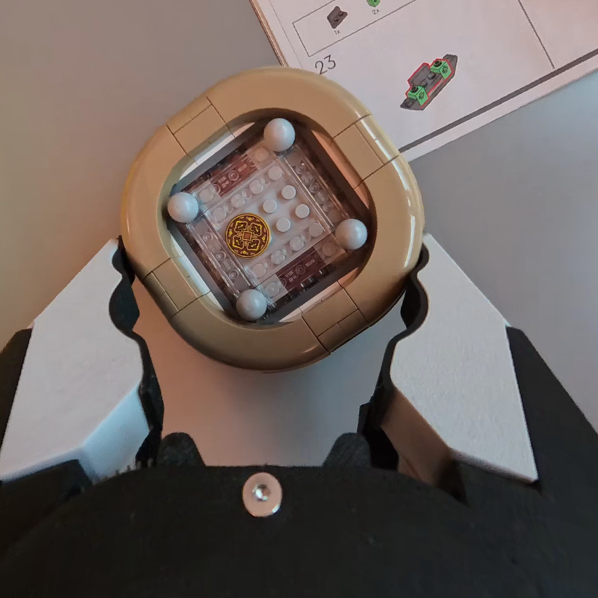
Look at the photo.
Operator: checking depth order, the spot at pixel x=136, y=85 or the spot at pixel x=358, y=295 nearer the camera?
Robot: spot at pixel x=358, y=295
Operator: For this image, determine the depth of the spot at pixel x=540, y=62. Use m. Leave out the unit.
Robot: 0.145
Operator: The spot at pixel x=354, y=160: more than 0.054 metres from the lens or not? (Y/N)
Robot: Y
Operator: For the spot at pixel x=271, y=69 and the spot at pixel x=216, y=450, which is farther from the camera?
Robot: spot at pixel x=216, y=450
